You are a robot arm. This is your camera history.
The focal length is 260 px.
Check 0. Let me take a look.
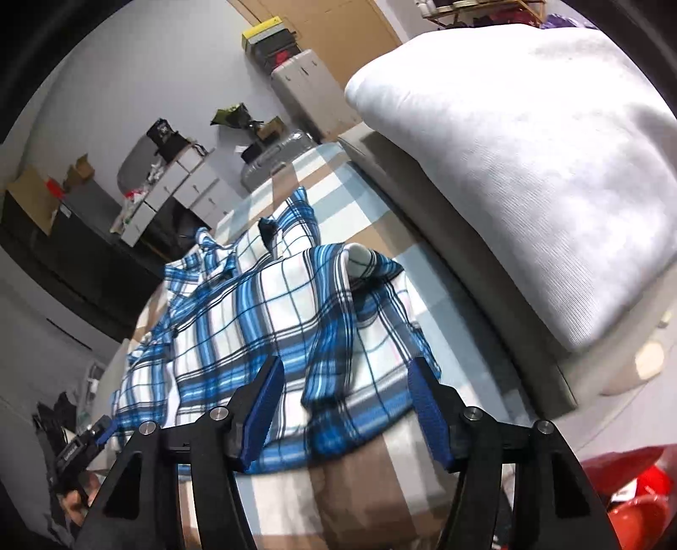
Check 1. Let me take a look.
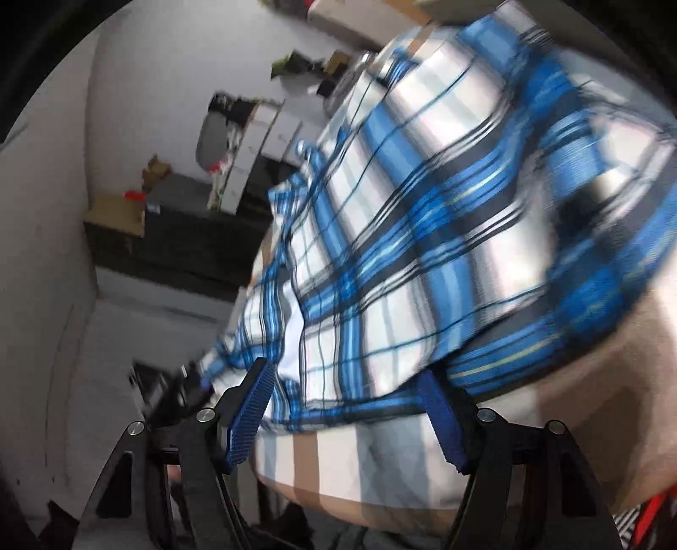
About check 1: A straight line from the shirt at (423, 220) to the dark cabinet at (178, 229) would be 2.214 meters long.
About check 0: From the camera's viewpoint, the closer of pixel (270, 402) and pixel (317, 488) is pixel (270, 402).
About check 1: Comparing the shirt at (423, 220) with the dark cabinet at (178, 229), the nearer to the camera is the shirt.
